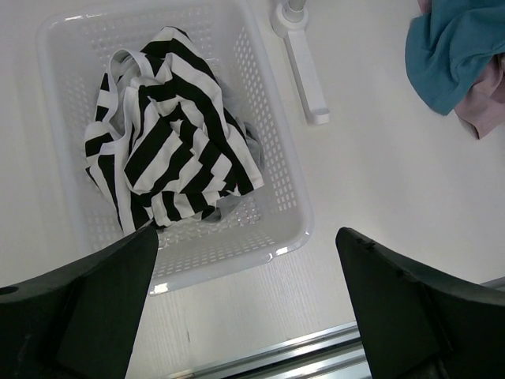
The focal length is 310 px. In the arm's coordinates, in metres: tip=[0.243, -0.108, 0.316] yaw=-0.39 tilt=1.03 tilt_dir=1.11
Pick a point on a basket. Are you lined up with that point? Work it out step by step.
Basket: pixel (292, 237)
Going straight down, the gripper lands at: (227, 239)
Error right in the picture ~ 0.072 m
Error up in the picture ~ 0.003 m
Picture right, in the arm's axes = (cos(yaw), sin(yaw)) = (cos(-0.39), sin(-0.39)) = (0.925, -0.380)
Picture up, in the arm's axes = (-sin(yaw), cos(yaw)) = (0.380, 0.925)
Move = error right * picture right + error up * picture up = 0.072 * (0.925, -0.380) + 0.003 * (0.380, 0.925) = (0.068, -0.025) m
Target = tip + move = (0.243, -0.108) + (0.068, -0.025) = (0.311, -0.133) m
Length of the move = sqrt(0.068**2 + (-0.025)**2) = 0.072 m
Lined up (within 0.02 m)? 0.072 >= 0.02, so no
